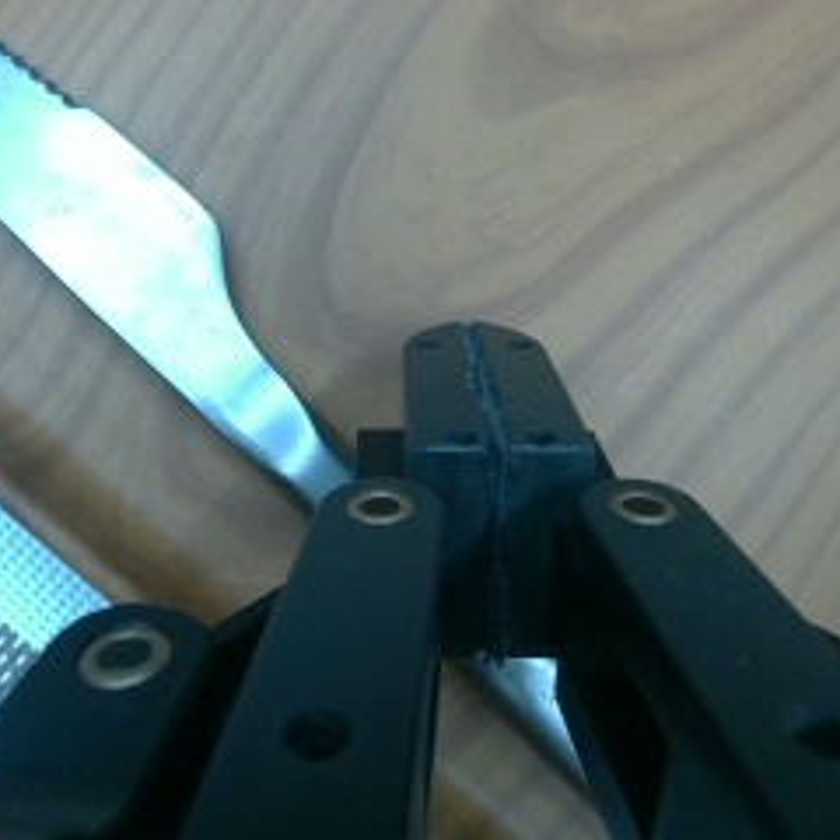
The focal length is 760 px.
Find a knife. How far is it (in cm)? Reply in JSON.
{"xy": [89, 204], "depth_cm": 11.0}
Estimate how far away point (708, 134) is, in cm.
12.4
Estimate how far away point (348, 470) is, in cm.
11.0
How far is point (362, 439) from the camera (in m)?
0.092
